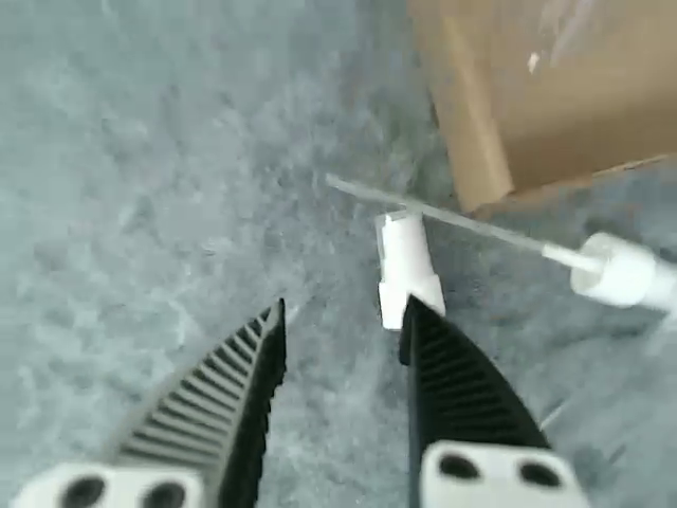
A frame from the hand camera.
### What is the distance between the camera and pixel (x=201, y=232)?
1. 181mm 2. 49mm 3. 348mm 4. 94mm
1

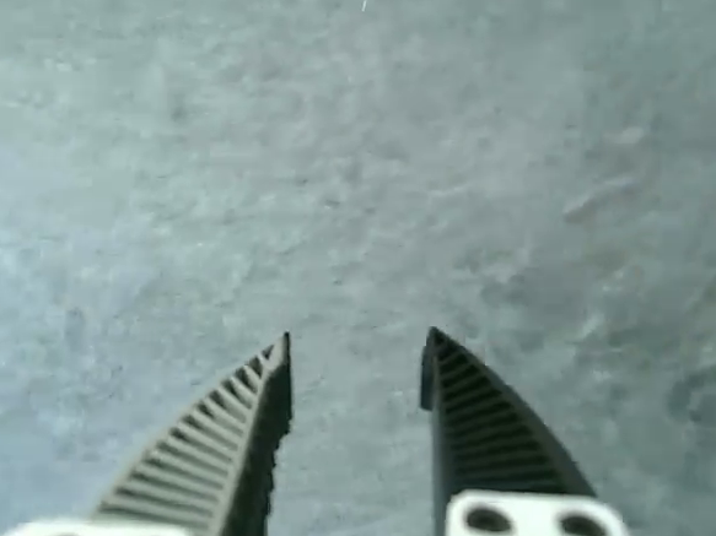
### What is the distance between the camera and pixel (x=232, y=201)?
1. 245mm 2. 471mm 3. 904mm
1

